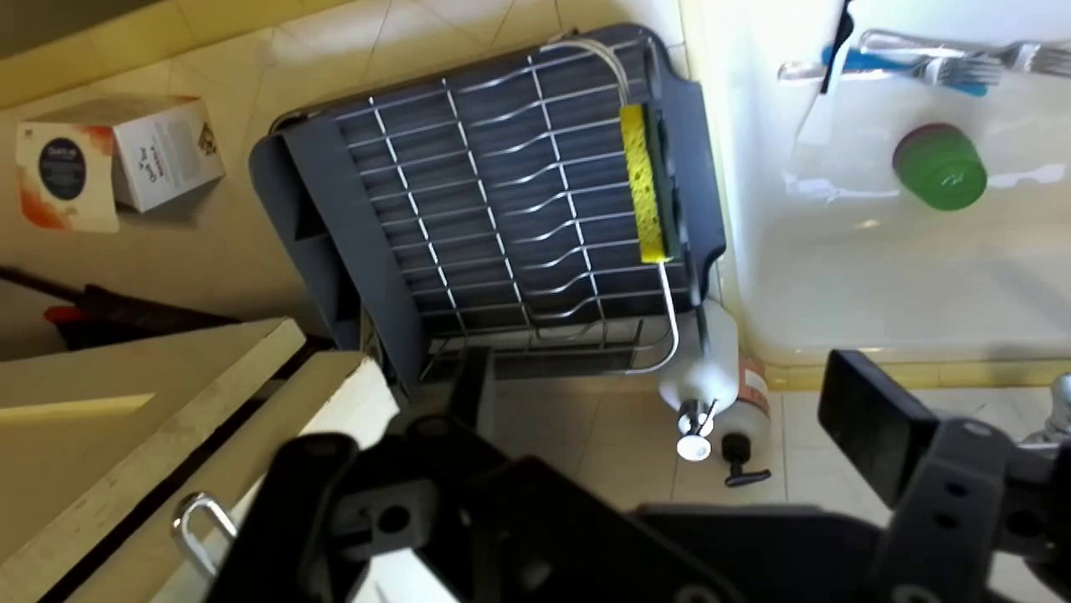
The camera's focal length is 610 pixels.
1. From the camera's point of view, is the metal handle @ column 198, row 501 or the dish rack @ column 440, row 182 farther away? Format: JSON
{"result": "dish rack"}
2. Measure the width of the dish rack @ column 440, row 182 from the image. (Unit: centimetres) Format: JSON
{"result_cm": 41.0}
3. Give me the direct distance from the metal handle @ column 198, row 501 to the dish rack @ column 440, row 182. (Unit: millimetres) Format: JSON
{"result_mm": 443}
